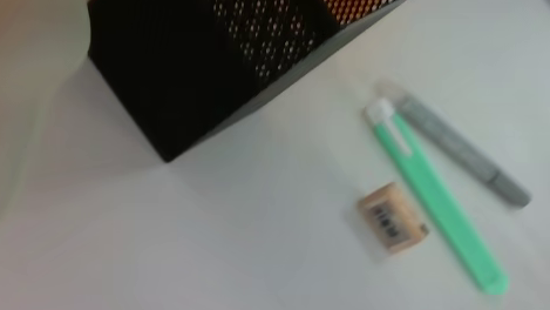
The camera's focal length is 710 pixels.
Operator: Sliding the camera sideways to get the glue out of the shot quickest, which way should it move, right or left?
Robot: left
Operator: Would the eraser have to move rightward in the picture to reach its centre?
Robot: no
